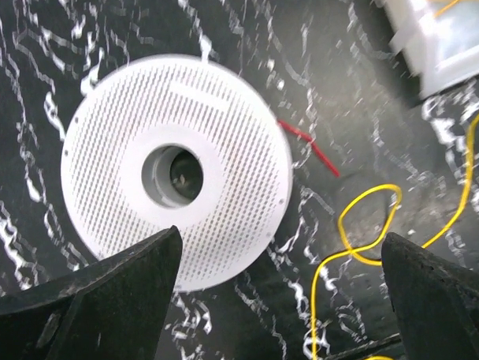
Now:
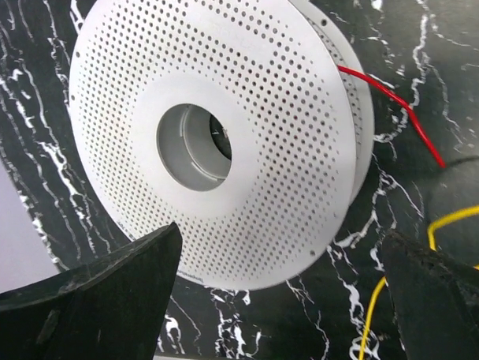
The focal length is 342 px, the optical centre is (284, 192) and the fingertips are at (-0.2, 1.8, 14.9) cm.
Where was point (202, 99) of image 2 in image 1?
[181, 139]
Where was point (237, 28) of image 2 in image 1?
[204, 93]
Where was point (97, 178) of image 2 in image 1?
[81, 217]
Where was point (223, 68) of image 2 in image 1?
[196, 118]
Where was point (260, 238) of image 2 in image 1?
[227, 238]
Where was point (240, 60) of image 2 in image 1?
[208, 111]
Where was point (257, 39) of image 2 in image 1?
[218, 99]
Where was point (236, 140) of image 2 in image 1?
[206, 164]
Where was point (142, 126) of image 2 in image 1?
[130, 164]
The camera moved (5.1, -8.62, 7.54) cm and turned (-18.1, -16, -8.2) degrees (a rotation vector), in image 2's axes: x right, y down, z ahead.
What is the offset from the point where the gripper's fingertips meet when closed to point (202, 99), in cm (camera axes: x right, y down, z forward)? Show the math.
In image 1: (181, 139)
Lens distortion: small
With the camera's turn undone = (181, 139) rotated by (18.1, 16, 8.2) degrees = (291, 14)
Disparity in x = 291 - 202 = 89 px
Pixels from centre = 291 - 284 = 7 px
Depth = (focal length × move right - pixels from centre × move ahead) / disparity = (342 × 5.1 - 7 × 7.54) / 89 = (1744.2 - 52.78) / 89 = 1691.42 / 89 = 19.0 cm
Right of the camera = (x - centre x) × depth / focal length = (202 - 284) × 19.0 / 342 = -4.6 cm
Down from the camera = (y - centre y) × depth / focal length = (99 - 192) × 19.0 / 342 = -5.2 cm
Offset = (right, down, depth) - fingertips = (-4.6, -5.2, 19.0) - (-0.2, 1.8, 14.9) = (-4.4, -7.0, 4.1) cm
Between the fingers? no
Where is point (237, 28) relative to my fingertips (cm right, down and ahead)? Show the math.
In image 1: (204, 93)
Lens distortion: small
With the camera's turn undone = (204, 93) rotated by (18.1, 16, 8.2) degrees = (322, -42)
Disparity in x = 322 - 237 = 85 px
Pixels from centre = 322 - 284 = 38 px
Depth = (focal length × move right - pixels from centre × move ahead) / disparity = (342 × 5.1 - 38 × 7.54) / 85 = (1744.2 - 286.52) / 85 = 1457.68 / 85 = 17.1 cm
Right of the camera = (x - centre x) × depth / focal length = (237 - 284) × 17.1 / 342 = -2.4 cm
Down from the camera = (y - centre y) × depth / focal length = (28 - 192) × 17.1 / 342 = -8.2 cm
Offset = (right, down, depth) - fingertips = (-2.4, -8.2, 17.1) - (-0.2, 1.8, 14.9) = (-2.2, -10.0, 2.2) cm
Between the fingers? no
